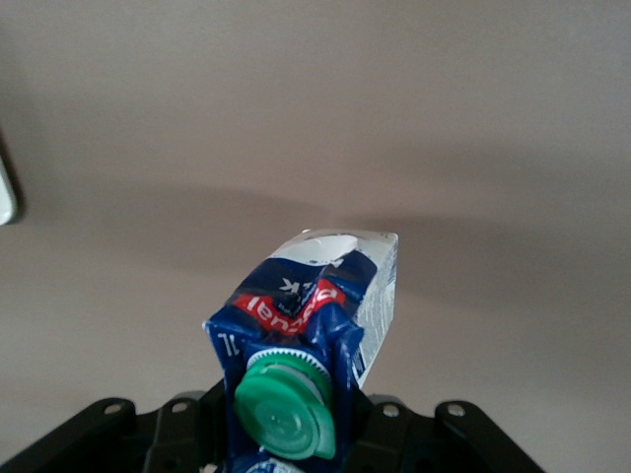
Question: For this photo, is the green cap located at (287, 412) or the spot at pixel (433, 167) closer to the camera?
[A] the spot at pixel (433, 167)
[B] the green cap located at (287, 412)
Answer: B

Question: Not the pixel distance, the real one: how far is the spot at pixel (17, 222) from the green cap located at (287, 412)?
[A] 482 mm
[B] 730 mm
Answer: A

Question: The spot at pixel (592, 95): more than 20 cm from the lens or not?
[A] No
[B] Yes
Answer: B

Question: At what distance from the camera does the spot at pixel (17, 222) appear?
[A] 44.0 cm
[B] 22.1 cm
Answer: A

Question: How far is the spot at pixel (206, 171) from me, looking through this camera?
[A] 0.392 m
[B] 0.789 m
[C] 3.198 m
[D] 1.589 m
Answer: A

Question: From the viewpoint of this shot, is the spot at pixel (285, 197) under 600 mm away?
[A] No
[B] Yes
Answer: B

